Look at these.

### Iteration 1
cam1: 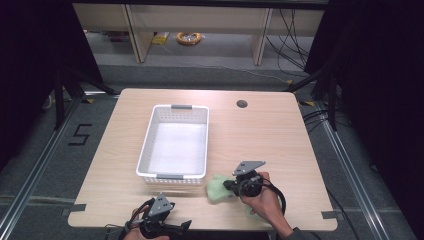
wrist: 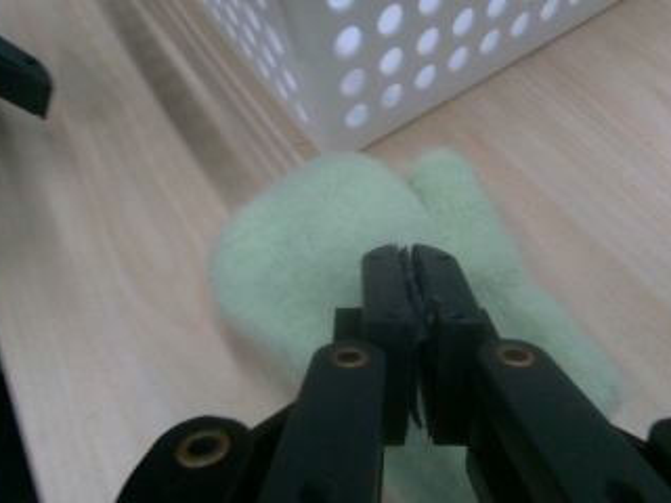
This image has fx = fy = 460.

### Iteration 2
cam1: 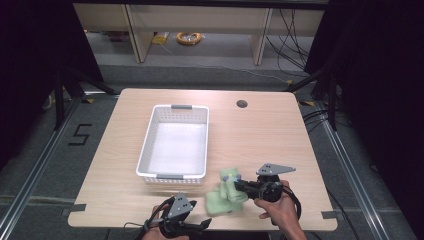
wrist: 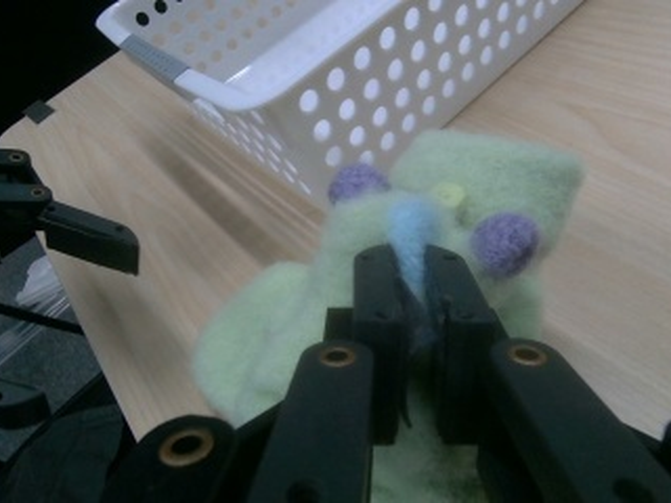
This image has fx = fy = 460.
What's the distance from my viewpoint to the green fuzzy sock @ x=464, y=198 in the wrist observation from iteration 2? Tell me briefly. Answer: I'd say 10.9 centimetres.
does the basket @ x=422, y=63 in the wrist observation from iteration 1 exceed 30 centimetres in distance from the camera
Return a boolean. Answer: False

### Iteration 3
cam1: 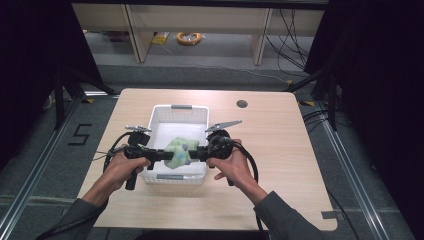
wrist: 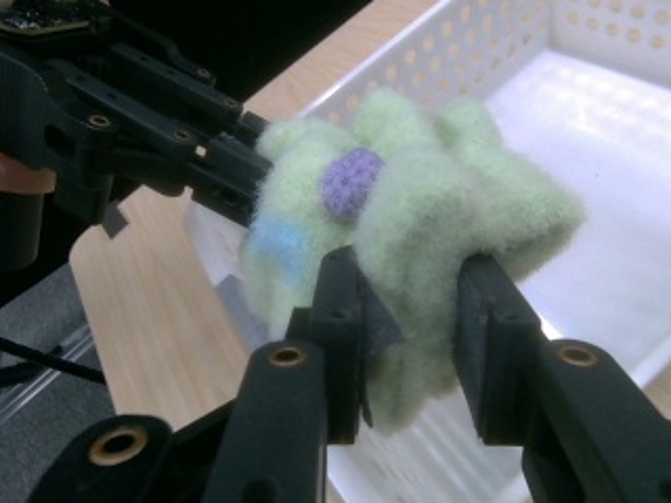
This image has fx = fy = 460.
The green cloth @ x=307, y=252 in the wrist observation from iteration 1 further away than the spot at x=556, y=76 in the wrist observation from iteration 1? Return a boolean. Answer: False
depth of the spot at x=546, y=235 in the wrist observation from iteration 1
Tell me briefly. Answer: 15.4 centimetres from the camera.
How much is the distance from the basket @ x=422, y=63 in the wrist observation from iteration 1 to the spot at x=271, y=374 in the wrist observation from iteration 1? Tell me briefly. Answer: They're about 11.6 centimetres apart.
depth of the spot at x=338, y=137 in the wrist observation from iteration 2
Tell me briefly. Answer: The camera is 20.2 centimetres from the spot at x=338, y=137 in the wrist observation from iteration 2.
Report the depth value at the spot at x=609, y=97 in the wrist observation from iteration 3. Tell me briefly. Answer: 28.0 centimetres or so.
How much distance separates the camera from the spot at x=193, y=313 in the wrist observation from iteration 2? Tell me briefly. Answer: The camera is 23.4 centimetres from the spot at x=193, y=313 in the wrist observation from iteration 2.
